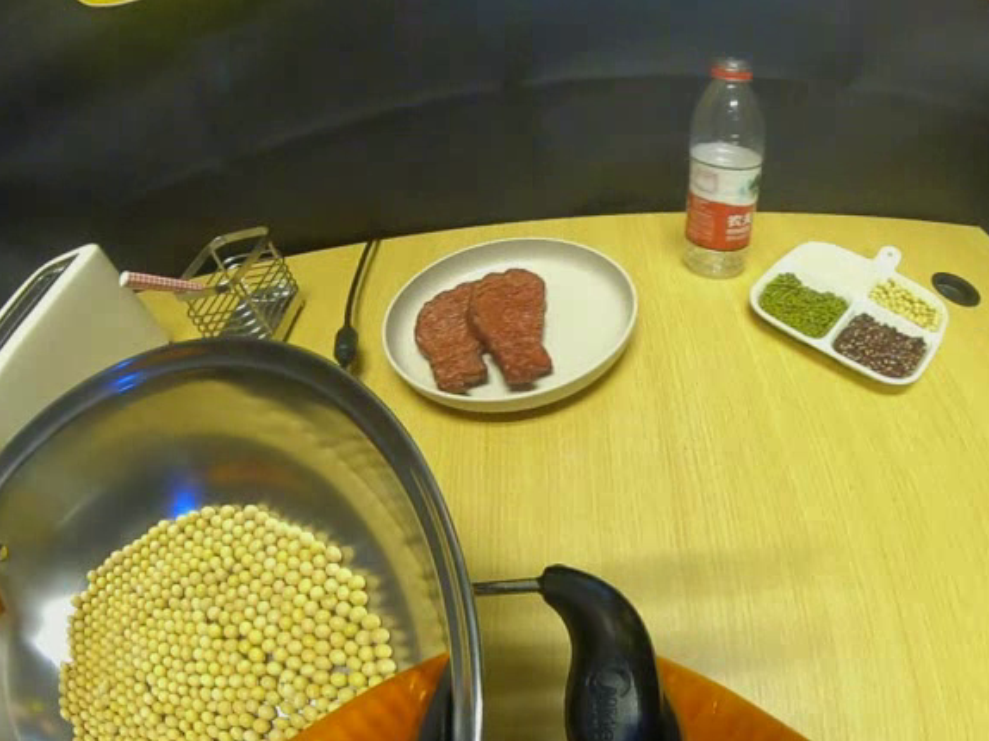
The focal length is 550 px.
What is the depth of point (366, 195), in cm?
53.6
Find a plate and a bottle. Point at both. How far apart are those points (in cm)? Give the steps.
Plate: at (590, 283), depth ≈ 47.2 cm
Bottle: at (727, 116), depth ≈ 34.8 cm
Offset in the image plane ≈ 16.7 cm
Depth offset = 47.2 - 34.8 = 12.4 cm
Distance = √(offset in the image plane² + depth offset²) = √(16.7² + 12.4²) = 20.8 cm
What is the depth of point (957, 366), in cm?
36.6
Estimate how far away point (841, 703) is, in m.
0.240
